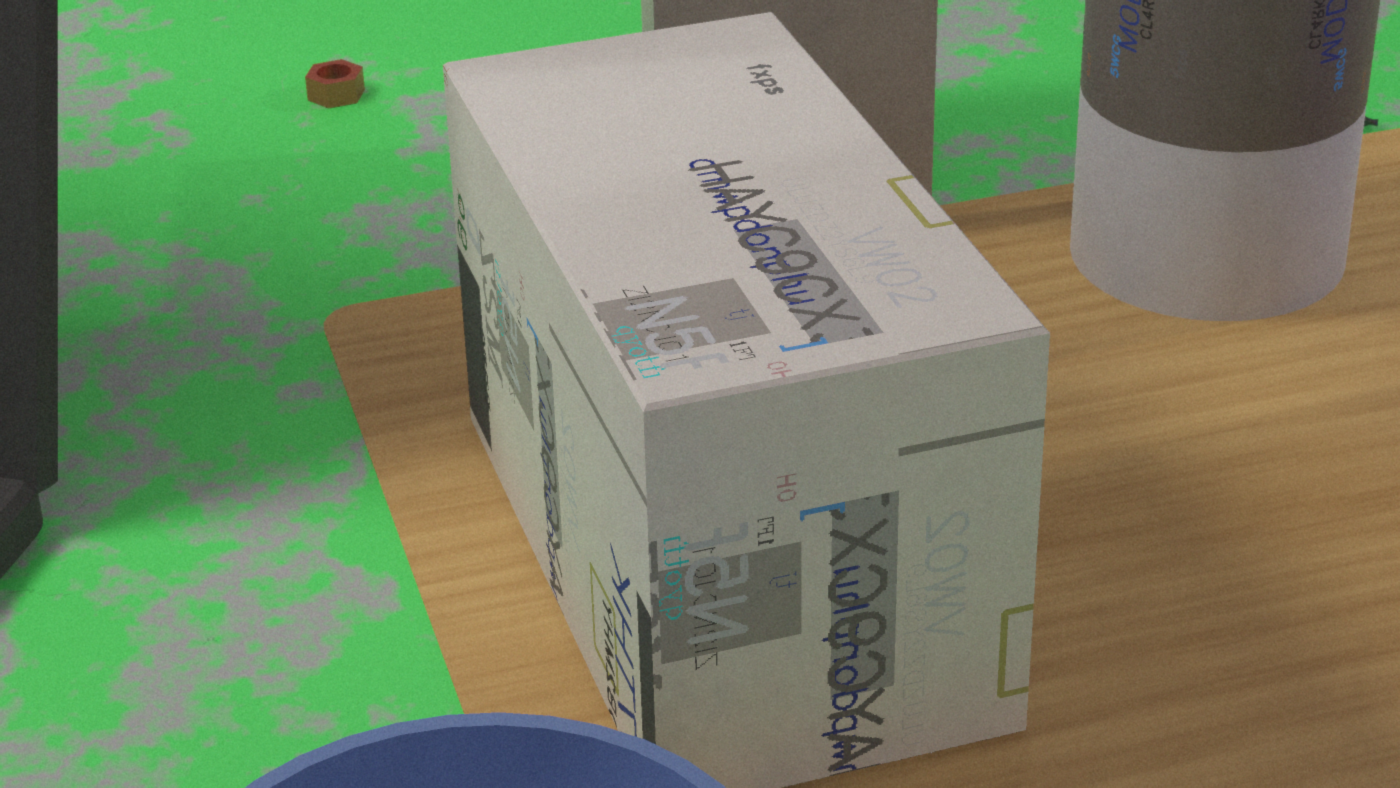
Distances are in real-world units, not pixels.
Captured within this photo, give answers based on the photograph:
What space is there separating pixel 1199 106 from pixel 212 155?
240mm

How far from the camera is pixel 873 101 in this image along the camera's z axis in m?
0.568

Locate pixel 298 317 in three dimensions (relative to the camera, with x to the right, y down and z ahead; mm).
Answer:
(-86, -16, 562)

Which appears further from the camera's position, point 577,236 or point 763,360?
point 577,236

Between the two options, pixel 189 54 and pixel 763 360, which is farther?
pixel 189 54

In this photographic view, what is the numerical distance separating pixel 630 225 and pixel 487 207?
4.8 centimetres

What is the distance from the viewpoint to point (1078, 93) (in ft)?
2.122

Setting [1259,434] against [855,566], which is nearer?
[855,566]

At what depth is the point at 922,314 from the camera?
402mm

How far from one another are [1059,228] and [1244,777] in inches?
7.39

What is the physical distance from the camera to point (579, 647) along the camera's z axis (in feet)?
1.510

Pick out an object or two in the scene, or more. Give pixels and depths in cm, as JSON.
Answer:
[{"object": "nut", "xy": [335, 83], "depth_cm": 64.5}]

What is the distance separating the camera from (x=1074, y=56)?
0.665 m

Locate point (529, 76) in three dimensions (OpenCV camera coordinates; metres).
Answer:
(-0.031, -0.058, 0.476)

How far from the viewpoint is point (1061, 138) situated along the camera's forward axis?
0.626 m

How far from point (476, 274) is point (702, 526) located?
0.364 ft

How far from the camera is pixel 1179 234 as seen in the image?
544 millimetres

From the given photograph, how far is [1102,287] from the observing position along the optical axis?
1.849 ft
